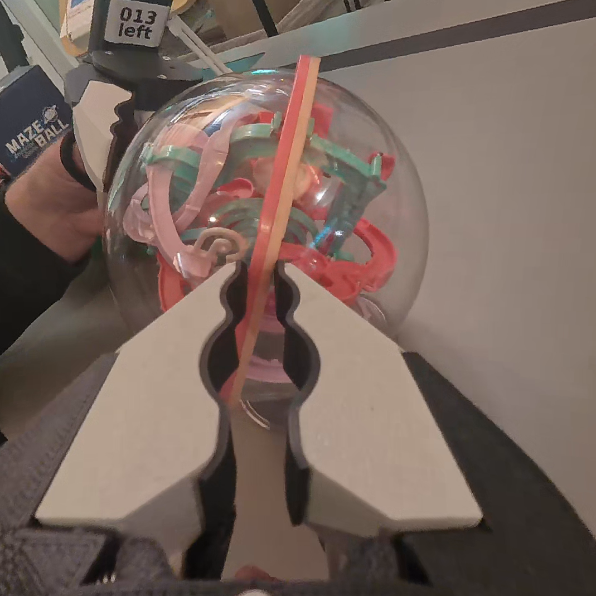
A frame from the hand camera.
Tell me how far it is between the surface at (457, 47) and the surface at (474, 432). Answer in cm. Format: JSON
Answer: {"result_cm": 52.5}
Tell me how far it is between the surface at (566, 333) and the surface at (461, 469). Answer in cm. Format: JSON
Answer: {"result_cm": 20.1}
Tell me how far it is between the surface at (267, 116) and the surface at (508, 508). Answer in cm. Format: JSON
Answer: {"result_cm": 14.6}
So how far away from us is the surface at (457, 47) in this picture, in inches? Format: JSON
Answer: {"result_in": 19.6}
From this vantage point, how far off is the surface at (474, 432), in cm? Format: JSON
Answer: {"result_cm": 7.9}
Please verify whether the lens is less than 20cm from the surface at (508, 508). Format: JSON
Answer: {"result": true}
